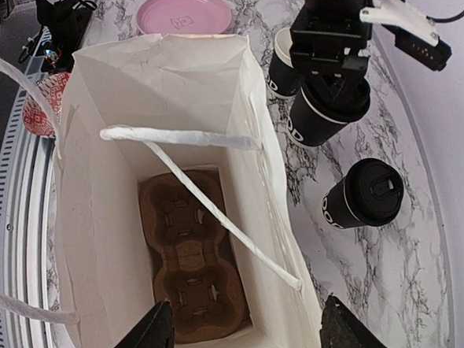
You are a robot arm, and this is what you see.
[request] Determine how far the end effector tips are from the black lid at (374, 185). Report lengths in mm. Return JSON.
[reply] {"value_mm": 273}
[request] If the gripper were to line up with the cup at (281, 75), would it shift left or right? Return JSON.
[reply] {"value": "right"}
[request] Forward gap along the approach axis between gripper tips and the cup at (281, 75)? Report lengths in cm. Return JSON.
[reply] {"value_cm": 38.2}
